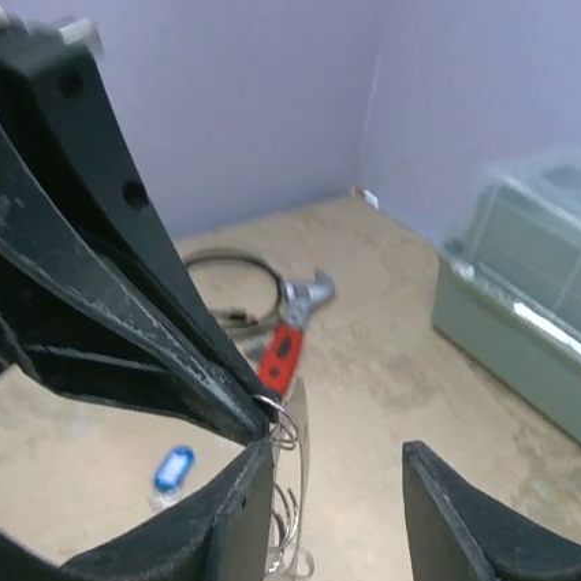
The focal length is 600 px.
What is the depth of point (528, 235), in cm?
57.8
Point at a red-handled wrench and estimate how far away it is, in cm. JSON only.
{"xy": [308, 294], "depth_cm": 71.5}
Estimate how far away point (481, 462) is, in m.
0.578
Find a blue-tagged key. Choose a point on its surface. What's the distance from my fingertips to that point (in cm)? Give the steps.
Where the fingertips would meet: at (338, 441), depth ≈ 14.8 cm
Blue-tagged key: at (171, 472), depth ≈ 50.6 cm
Forward = object depth - fingertip depth = 50.6 - 14.8 = 35.8 cm
Right of the fingertips ≈ -14.7 cm
Down from the fingertips ≈ 9.0 cm
Distance = sqrt(forward^2 + right^2 + down^2) = sqrt(35.8^2 + (-14.7)^2 + 9.0^2) = 39.7 cm
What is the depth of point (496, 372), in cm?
67.1
